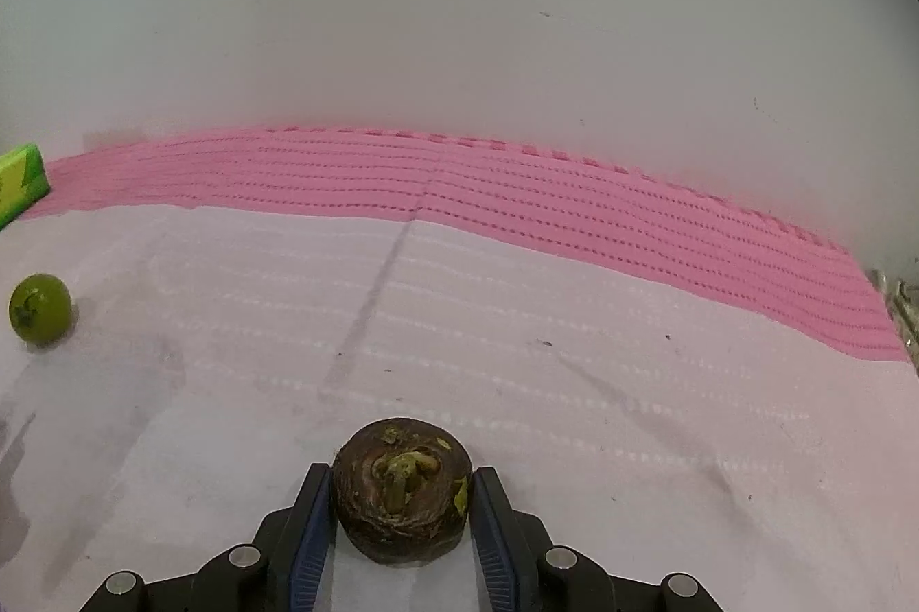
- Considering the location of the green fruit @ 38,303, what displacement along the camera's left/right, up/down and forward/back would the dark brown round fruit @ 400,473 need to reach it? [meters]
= 0.176 to the left, then 0.059 up, then 0.042 forward
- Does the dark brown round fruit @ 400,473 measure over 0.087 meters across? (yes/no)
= No
